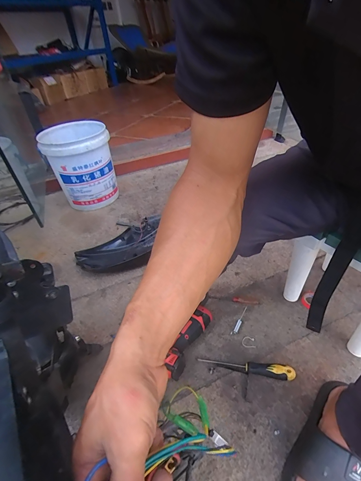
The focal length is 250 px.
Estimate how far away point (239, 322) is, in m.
0.689
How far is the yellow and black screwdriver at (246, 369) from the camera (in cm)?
59.3
